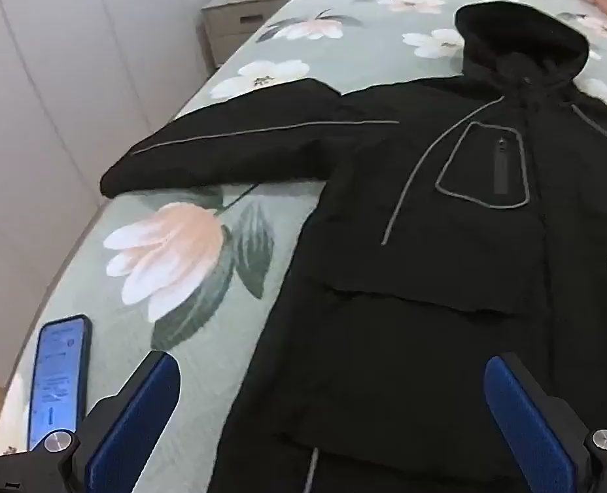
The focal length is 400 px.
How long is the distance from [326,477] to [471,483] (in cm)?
10.3

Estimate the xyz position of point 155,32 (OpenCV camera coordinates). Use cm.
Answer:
(-62.5, -87.1, 141.5)

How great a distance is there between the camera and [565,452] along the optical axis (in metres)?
0.064

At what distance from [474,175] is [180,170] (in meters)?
0.374

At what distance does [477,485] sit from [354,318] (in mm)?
169

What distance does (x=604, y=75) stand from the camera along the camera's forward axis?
0.618 metres

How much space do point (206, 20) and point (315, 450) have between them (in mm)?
1899

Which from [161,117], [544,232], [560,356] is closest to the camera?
[560,356]

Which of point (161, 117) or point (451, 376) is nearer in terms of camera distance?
point (451, 376)

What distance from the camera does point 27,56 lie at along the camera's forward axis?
0.877 meters

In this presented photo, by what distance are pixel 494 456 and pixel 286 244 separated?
28.9cm

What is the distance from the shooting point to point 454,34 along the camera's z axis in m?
0.787

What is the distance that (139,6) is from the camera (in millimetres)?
1282

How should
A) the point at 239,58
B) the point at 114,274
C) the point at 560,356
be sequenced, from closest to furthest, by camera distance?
the point at 560,356 → the point at 114,274 → the point at 239,58

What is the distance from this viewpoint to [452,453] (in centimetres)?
24.3

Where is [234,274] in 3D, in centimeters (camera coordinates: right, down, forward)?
(-7.1, 2.9, 41.2)

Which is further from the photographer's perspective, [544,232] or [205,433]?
[544,232]

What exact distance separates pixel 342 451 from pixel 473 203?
0.283 m

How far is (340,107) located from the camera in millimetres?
544

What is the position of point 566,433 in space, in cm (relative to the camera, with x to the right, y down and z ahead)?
(5.8, 4.3, 6.9)

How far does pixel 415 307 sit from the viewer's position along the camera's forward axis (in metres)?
0.329

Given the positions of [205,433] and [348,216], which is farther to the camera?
[348,216]

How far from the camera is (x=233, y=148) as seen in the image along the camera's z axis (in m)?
0.516
